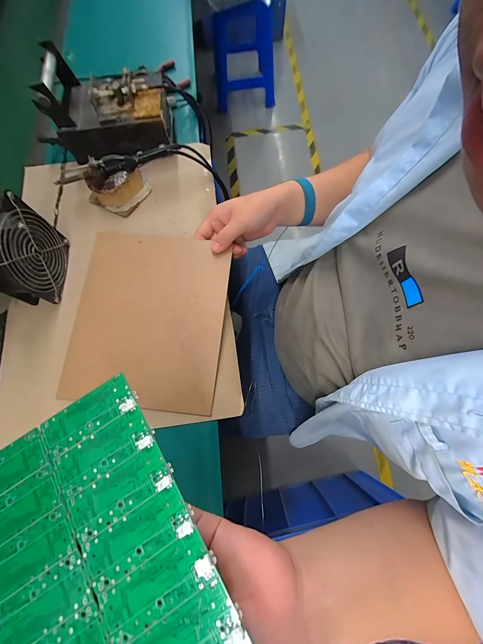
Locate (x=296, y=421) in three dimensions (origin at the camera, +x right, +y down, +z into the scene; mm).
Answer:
(107, 193, 501)

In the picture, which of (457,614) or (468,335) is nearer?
(468,335)

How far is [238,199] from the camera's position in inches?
15.29

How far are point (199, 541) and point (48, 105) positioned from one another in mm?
592

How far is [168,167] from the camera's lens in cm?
47.2

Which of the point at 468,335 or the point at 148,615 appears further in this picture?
the point at 468,335

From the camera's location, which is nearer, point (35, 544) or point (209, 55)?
point (35, 544)

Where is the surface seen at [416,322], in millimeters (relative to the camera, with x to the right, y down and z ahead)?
(146, 0, 215)

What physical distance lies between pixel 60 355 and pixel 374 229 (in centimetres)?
50.2

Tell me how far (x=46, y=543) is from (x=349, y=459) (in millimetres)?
1084

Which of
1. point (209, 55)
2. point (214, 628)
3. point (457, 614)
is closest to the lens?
point (214, 628)

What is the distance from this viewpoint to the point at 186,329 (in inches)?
14.99

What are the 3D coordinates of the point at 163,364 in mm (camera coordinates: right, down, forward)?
(-113, 61, 372)

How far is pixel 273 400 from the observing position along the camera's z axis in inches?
19.97

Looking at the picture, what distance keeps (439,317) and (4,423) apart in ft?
1.745

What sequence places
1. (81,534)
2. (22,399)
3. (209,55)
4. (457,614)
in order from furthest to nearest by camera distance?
1. (209,55)
2. (22,399)
3. (457,614)
4. (81,534)

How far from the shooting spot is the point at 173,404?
36.0 centimetres

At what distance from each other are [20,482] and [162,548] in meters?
0.108

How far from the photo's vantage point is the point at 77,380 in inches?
14.64

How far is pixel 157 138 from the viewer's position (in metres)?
0.468

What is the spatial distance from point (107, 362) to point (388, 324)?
360mm

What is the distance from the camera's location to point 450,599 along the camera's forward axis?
0.729 ft

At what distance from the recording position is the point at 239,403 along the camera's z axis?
369 millimetres
